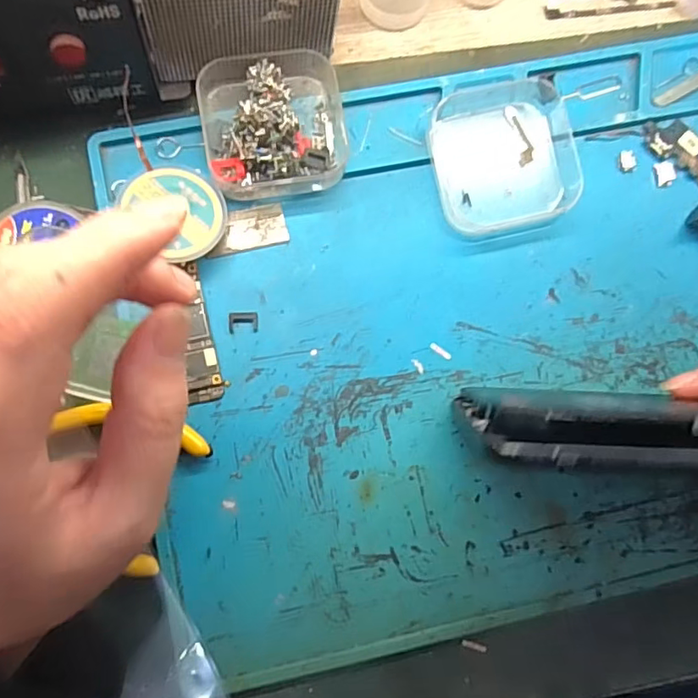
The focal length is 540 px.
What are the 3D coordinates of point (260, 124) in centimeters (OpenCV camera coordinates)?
(-3.9, -9.5, 23.5)

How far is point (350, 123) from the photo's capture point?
266 millimetres

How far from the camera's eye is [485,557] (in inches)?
9.15

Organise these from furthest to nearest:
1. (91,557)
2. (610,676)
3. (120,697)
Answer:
(610,676) > (120,697) > (91,557)

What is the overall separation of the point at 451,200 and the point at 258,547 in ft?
0.585

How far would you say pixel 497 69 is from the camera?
0.910 feet

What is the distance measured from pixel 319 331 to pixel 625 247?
0.151m

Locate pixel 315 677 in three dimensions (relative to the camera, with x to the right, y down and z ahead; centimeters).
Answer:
(-1.4, 13.4, 21.2)

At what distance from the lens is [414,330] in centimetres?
25.0

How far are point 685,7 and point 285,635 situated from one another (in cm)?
36.6

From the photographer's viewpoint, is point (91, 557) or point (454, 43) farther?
point (454, 43)

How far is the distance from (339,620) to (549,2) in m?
0.319

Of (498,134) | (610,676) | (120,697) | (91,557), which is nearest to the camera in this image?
(91,557)

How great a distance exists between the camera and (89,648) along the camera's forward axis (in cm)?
19.9

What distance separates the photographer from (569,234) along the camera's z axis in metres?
0.269

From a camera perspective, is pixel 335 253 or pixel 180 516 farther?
pixel 335 253

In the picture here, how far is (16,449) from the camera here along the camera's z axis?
4.11 inches

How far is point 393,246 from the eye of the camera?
0.256 meters

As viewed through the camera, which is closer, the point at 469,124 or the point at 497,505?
the point at 497,505

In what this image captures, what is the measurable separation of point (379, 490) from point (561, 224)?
15.1 cm

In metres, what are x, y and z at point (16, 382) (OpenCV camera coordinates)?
(-0.066, 0.007, 0.102)

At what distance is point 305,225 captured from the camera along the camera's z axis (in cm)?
25.1
